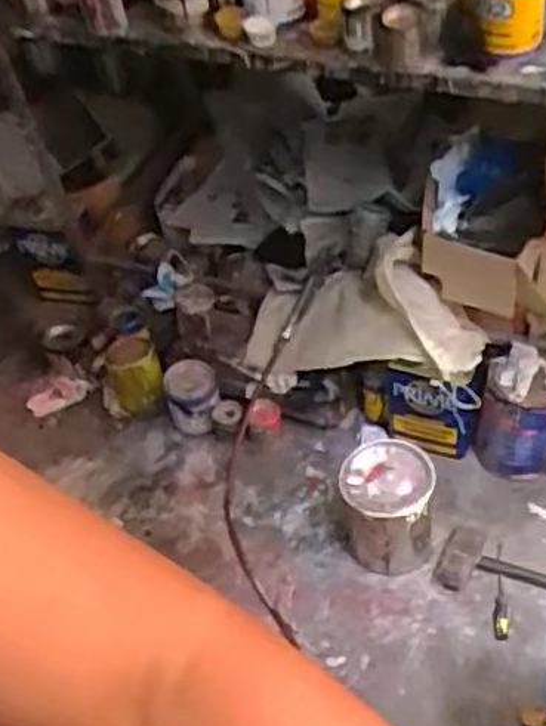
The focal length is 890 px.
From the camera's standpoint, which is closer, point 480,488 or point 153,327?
point 480,488

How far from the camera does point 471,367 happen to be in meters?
1.669

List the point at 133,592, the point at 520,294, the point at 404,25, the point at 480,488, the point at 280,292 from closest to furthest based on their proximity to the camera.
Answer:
the point at 133,592 < the point at 404,25 < the point at 520,294 < the point at 480,488 < the point at 280,292

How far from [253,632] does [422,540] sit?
1.331m

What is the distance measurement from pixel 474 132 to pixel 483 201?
0.126 meters

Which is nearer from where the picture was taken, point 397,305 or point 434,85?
point 434,85

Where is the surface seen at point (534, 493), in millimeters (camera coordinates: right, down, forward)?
(528, 260, 1735)

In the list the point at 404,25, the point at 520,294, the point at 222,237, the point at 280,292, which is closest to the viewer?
the point at 404,25

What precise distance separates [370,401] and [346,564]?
1.219 ft

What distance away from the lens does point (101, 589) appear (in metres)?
0.333

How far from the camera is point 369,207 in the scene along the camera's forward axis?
194.8 centimetres

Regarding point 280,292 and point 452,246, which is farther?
point 280,292

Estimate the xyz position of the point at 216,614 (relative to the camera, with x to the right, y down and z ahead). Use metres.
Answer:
(-0.023, 0.104, 0.364)

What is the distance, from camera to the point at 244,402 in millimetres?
1947

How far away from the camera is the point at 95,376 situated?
2077mm

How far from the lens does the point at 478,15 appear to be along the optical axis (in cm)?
139.2

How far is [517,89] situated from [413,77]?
0.163 m

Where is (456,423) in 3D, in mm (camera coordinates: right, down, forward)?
(364, 119, 1740)

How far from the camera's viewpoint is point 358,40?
4.884 feet

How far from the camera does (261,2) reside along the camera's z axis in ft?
5.068

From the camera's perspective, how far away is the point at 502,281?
1.593 meters

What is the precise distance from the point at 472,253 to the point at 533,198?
5.65 inches

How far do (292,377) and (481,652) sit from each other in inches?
27.15
